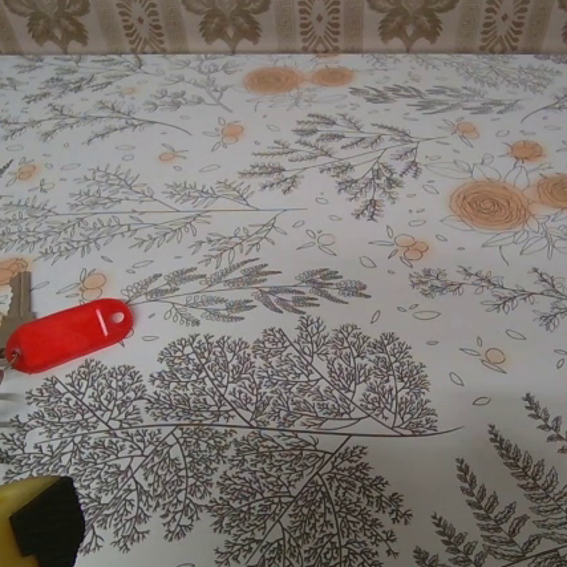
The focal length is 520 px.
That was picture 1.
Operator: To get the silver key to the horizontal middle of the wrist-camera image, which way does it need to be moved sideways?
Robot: Right.
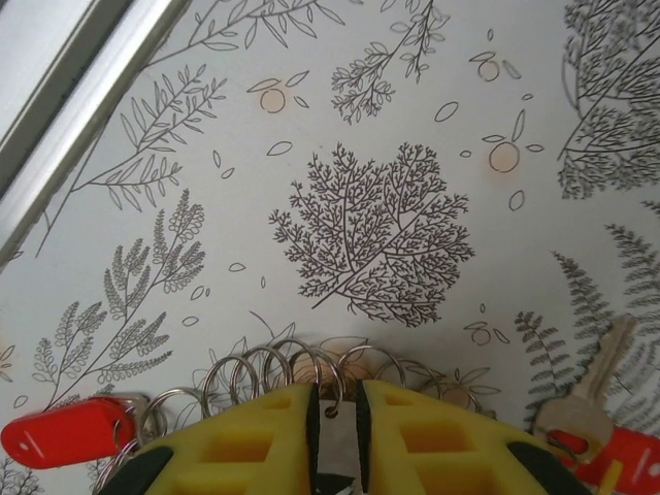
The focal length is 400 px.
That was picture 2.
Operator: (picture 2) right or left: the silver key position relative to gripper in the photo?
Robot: Right.
